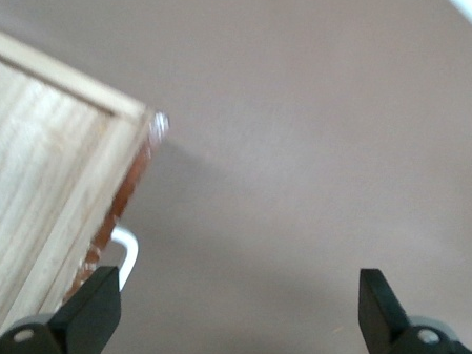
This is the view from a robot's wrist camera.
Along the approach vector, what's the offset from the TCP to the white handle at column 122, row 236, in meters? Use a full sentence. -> In the gripper's forward direction, the gap from the tips to the white handle at column 122, row 236 measures 0.244 m.
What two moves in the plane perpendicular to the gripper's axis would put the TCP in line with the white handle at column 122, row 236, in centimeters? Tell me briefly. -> Go 13.5 cm to the left and 6.2 cm down.
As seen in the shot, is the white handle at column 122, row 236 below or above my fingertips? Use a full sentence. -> In the shot, the white handle at column 122, row 236 is above the fingertips.
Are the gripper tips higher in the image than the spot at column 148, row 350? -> Yes.
